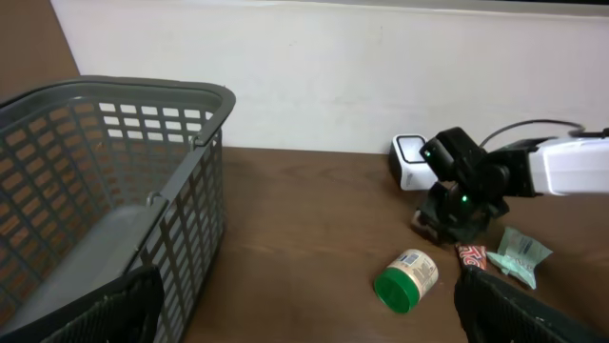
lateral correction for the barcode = right
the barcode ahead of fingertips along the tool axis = 30.4 centimetres
